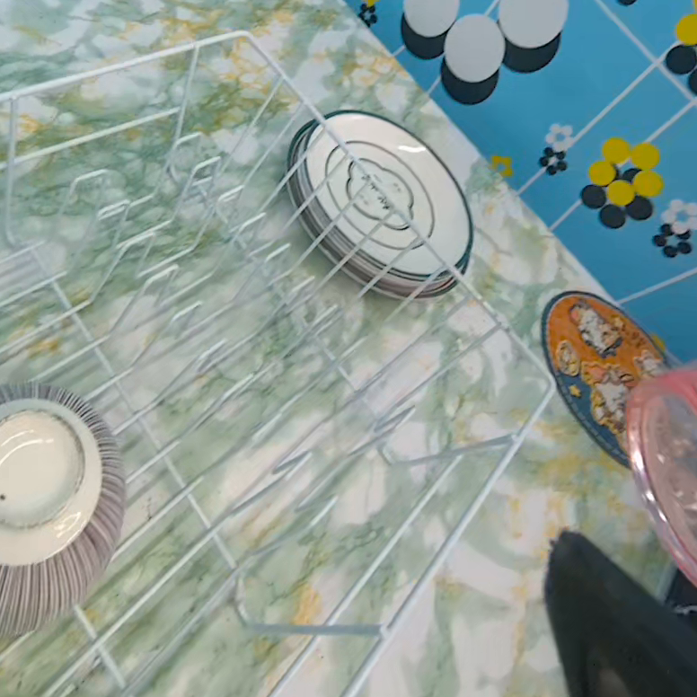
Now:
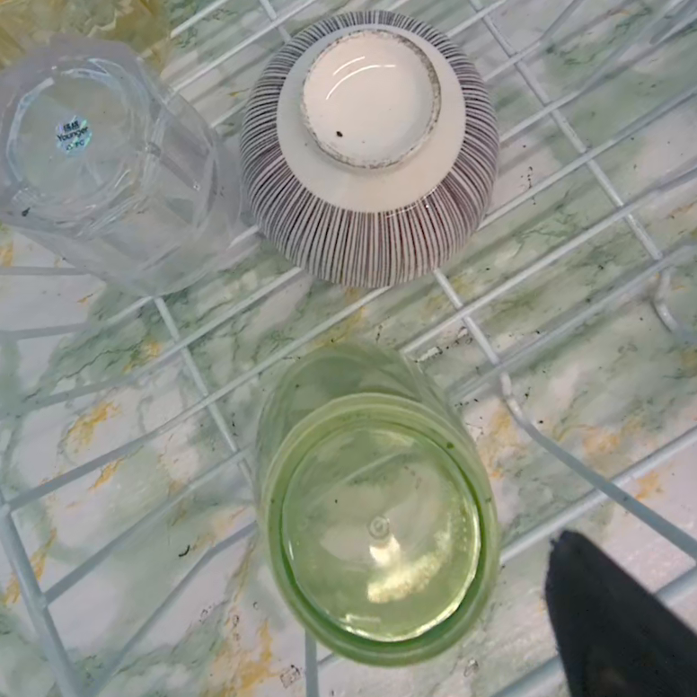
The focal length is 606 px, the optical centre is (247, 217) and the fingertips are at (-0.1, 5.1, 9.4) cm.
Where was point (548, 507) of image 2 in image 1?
out of view
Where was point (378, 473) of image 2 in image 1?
out of view
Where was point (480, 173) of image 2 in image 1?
[112, 517]
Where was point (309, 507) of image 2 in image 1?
out of view
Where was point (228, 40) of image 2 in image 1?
out of view
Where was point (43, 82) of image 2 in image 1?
out of view
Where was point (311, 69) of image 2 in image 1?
out of view
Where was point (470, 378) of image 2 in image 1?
out of view
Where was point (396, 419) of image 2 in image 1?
out of view
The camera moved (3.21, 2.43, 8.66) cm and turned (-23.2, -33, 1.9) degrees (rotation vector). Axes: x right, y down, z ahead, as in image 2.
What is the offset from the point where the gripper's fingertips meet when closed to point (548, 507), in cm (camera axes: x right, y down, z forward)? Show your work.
Match in image 1: out of view, so can't triangulate
Depth by eye ≈ 25.7 cm
Right of the camera ≈ 12.7 cm
Down from the camera ≈ 11.6 cm
Offset = (right, down, depth) − fingertips = (12.7, 11.6, 25.7) − (-0.1, 5.1, 9.4) = (12.8, 6.5, 16.3) cm
Would the fingertips close on that exact spot? no
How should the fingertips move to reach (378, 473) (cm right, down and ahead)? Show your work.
Match in image 1: out of view, so can't triangulate
Depth by eye ≈ 16.5 cm
Right of the camera ≈ 3.6 cm
Down from the camera ≈ 6.5 cm
Offset = (right, down, depth) − fingertips = (3.6, 6.5, 16.5) − (-0.1, 5.1, 9.4) = (3.7, 1.4, 7.1) cm
Would the fingertips close on that exact spot? no
